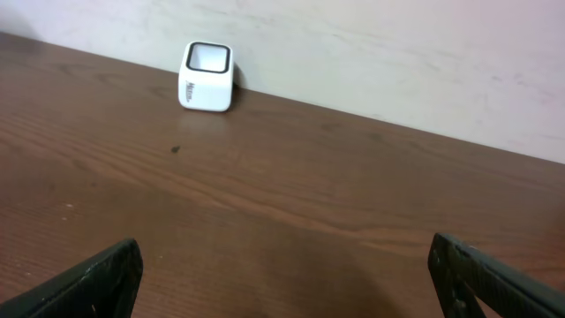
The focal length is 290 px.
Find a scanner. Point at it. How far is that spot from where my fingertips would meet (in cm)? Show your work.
Where the fingertips would meet: at (279, 263), depth ≈ 9.5 cm
Scanner: at (207, 76), depth ≈ 46.9 cm
Forward = object depth − fingertip depth = 46.9 − 9.5 = 37.4 cm
Right of the fingertips ≈ -11.8 cm
Down from the fingertips ≈ -16.8 cm
Straight-line distance = √(forward² + right² + down²) = √(37.4² + (-11.8)² + (-16.8)²) = 42.7 cm
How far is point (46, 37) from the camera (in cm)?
64.0
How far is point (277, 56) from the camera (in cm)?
55.7
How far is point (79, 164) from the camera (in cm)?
33.7
